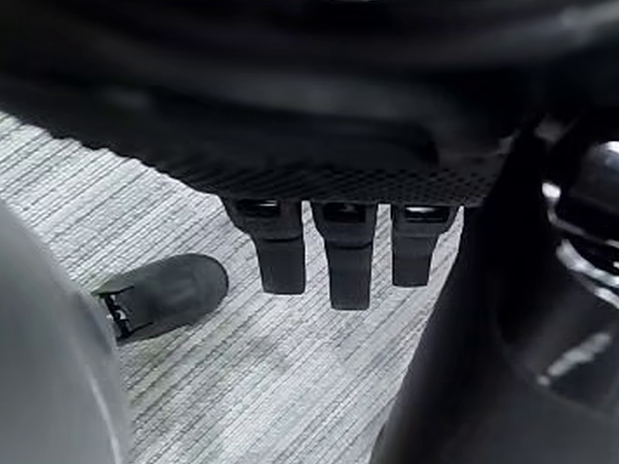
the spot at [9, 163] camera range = 62.1 centimetres
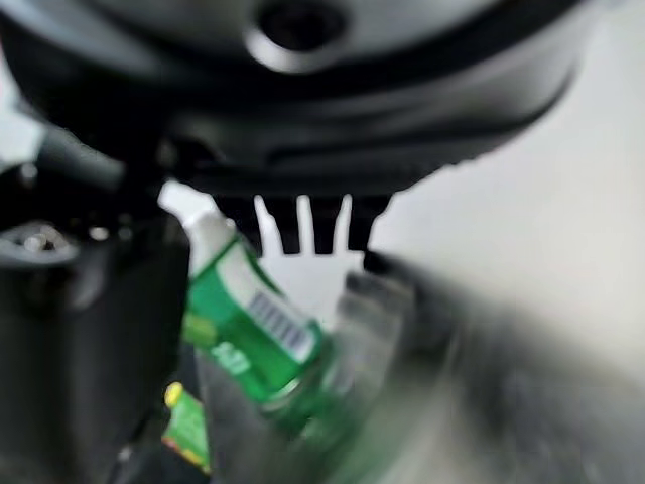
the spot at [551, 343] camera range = 10.2 centimetres
